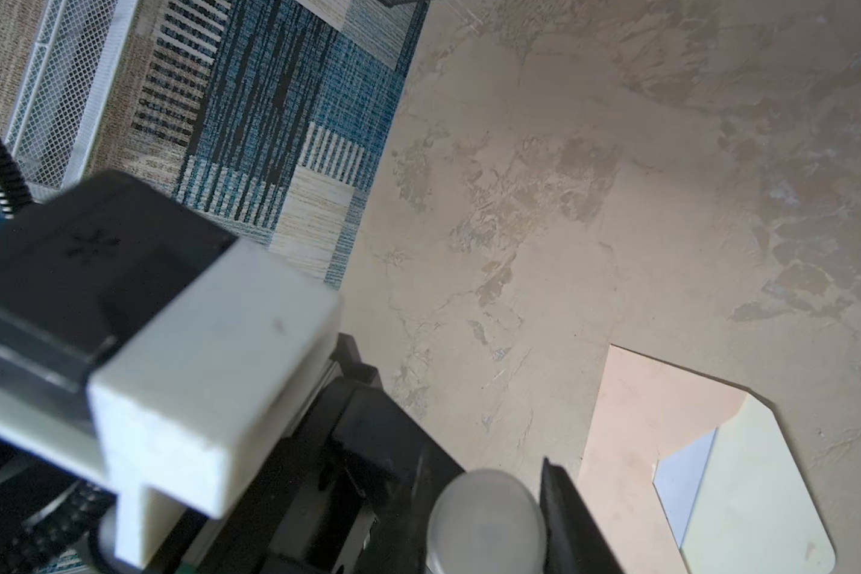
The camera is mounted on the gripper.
Robot self-check: advance 0.2 m in gripper direction; still short of the envelope?
Answer:
no
Estimate the left/right move needed to align the gripper with the envelope. I need it in metres.
Answer:
About 0.16 m to the right.
